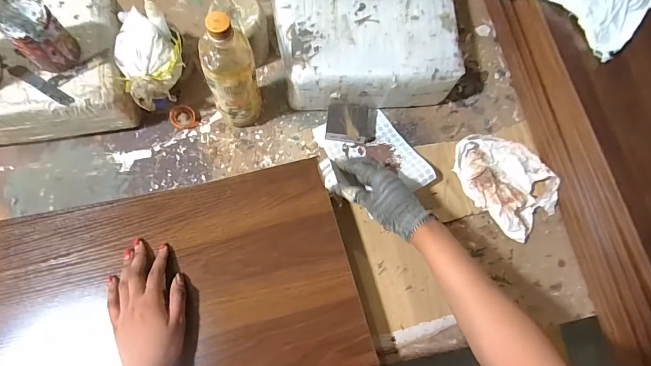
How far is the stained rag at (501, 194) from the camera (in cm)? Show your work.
Edge pixels: (470, 135), (550, 215)
Real span ≈ 18.4 cm
Span in pixels = √((550 − 470)² + (215 − 135)²) = 113 px
Focal length ≈ 350 px
Distance = focal length × real span / span in pixels = 350 × 18.4 / 113 = 57.0 cm
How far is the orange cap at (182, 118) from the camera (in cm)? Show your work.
Edge pixels: (169, 119), (199, 119)
Real span ≈ 5.2 cm
Span in pixels = 199 − 169 = 30 px
Distance = focal length × real span / span in pixels = 350 × 5.2 / 30 = 60.7 cm
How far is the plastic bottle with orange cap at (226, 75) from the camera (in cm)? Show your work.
Edge pixels: (214, 10), (243, 127)
Real span ≈ 17.9 cm
Span in pixels = √((243 − 214)² + (127 − 10)²) = 121 px
Distance = focal length × real span / span in pixels = 350 × 17.9 / 121 = 51.8 cm
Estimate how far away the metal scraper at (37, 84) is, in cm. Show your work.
Edge pixels: (9, 66), (72, 104)
Real span ≈ 10.5 cm
Span in pixels = √((72 − 9)² + (104 − 66)²) = 74 px
Distance = focal length × real span / span in pixels = 350 × 10.5 / 74 = 49.7 cm
